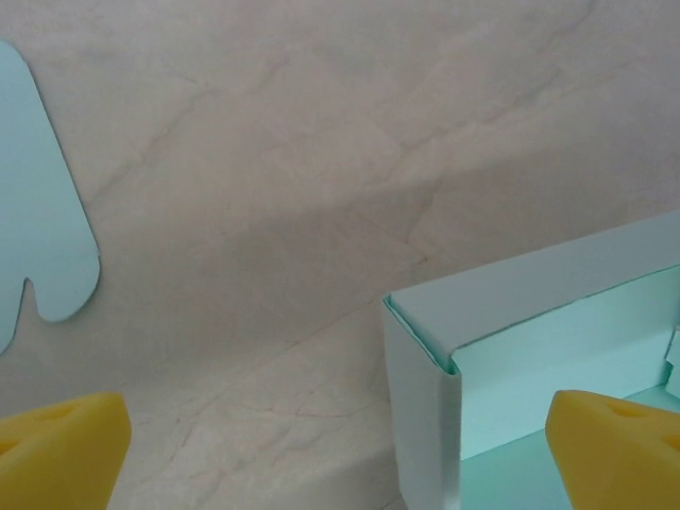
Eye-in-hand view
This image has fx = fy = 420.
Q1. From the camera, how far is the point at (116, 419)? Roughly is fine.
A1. 9 cm

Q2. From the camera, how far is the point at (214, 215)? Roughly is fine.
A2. 26 cm

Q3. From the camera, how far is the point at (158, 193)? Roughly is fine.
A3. 26 cm

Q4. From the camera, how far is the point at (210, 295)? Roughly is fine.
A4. 24 cm

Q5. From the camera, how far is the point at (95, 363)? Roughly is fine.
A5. 23 cm

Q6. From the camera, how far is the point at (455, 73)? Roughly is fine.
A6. 31 cm

